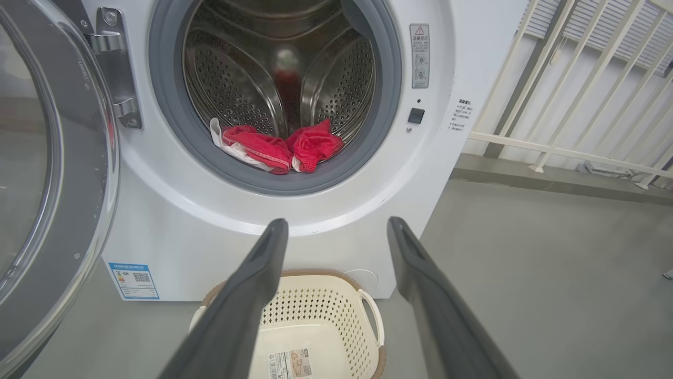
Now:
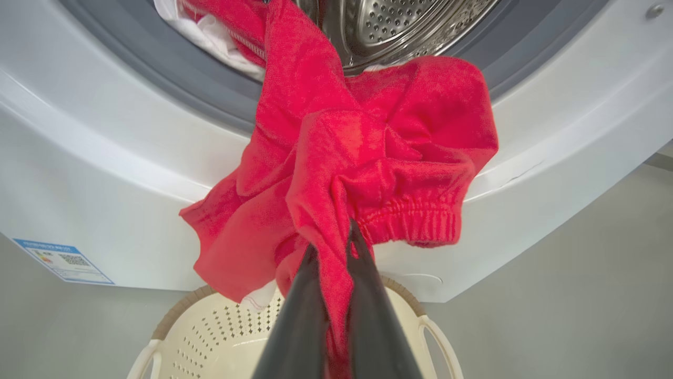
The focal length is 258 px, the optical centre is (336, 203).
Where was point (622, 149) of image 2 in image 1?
[424, 184]
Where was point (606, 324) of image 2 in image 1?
[510, 309]
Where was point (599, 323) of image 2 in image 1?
[504, 309]
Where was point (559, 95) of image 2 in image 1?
[385, 166]
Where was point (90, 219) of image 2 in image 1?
[171, 241]
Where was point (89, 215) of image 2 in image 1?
[172, 239]
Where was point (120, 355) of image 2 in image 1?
[161, 349]
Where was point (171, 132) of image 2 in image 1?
[226, 193]
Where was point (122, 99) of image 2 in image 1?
[209, 180]
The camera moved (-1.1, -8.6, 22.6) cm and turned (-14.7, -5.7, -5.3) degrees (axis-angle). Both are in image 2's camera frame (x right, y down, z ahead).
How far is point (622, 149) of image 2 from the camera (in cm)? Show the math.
Match in image 1: (424, 184)
Lens distortion: too large to triangulate
Depth by eye ≈ 18.3 cm
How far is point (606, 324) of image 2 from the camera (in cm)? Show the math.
Match in image 1: (510, 309)
Lens distortion: too large to triangulate
Depth by eye ≈ 50.2 cm
